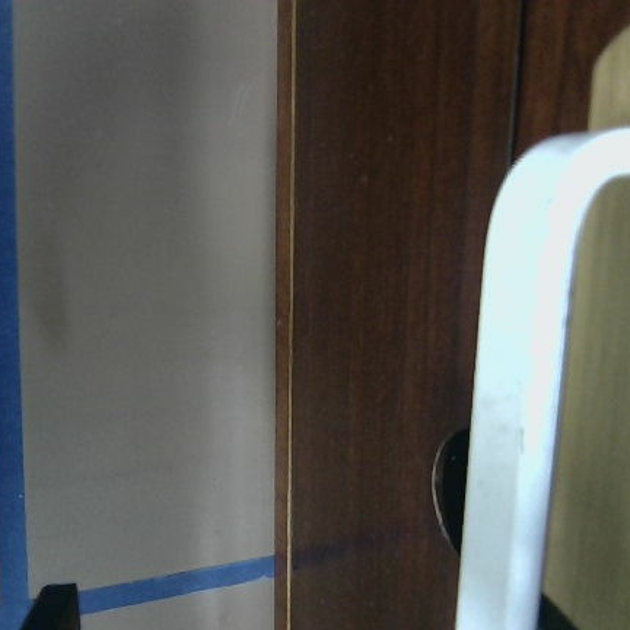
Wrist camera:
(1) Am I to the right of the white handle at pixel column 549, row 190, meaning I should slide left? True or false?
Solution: False
